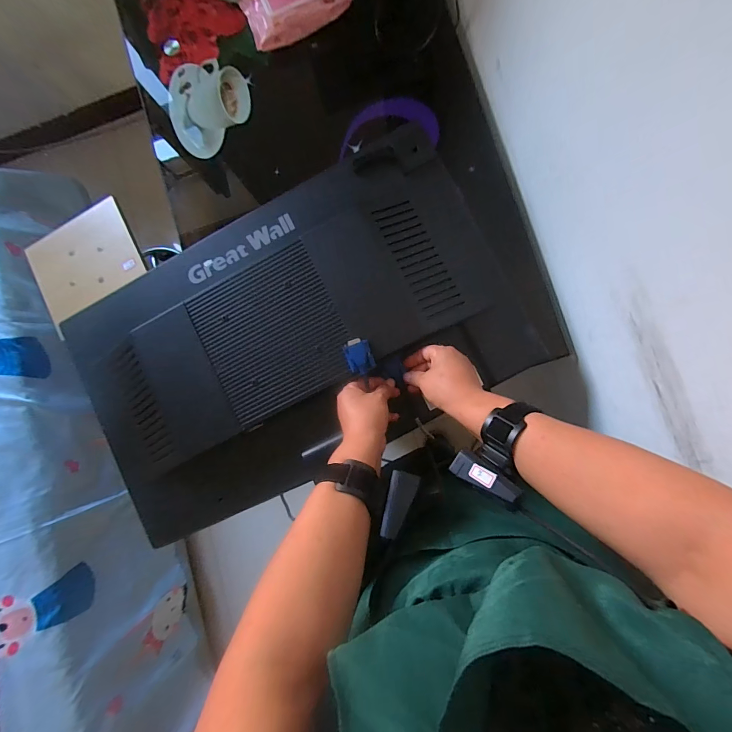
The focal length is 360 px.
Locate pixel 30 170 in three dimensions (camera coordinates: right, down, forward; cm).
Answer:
(-96.4, -56.1, 103.8)

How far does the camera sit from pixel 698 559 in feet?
0.747

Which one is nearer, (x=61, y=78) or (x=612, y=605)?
(x=612, y=605)

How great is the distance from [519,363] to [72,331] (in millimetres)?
682

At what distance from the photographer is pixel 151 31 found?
612 millimetres

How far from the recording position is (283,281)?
1.665 ft

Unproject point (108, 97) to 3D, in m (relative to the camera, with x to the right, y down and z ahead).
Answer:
(-0.941, -0.982, 1.320)

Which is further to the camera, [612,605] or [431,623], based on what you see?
[431,623]

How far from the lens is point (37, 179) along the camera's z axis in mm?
1048

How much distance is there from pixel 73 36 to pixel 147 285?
4.168 feet

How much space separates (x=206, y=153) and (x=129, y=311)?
28.3 centimetres

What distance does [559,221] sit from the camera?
1.536 feet

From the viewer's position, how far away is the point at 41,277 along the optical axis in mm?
953

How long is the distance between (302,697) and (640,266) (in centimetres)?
46.4

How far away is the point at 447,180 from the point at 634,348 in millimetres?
327

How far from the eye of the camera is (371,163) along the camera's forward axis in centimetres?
52.8

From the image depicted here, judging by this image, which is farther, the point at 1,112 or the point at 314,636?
the point at 1,112

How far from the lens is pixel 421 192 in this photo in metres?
0.514

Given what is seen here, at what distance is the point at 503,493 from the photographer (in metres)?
0.340

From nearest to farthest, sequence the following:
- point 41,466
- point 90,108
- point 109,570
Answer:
point 41,466 → point 109,570 → point 90,108

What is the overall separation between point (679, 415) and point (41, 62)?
184.7 cm

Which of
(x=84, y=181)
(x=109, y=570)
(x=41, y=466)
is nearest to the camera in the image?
(x=41, y=466)

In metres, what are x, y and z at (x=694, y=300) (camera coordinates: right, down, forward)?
(0.285, -0.057, 0.313)
